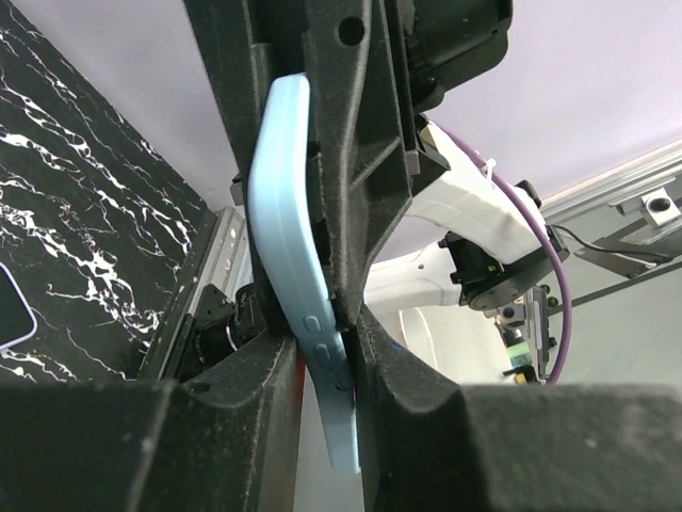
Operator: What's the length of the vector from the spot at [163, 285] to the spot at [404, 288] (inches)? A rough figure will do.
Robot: Around 12in
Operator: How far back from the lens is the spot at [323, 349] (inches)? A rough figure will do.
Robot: Around 4in
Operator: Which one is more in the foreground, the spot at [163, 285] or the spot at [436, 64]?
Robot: The spot at [436, 64]
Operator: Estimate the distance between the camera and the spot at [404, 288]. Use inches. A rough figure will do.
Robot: Around 18in
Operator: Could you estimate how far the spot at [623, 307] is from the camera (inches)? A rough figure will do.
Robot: Around 100in
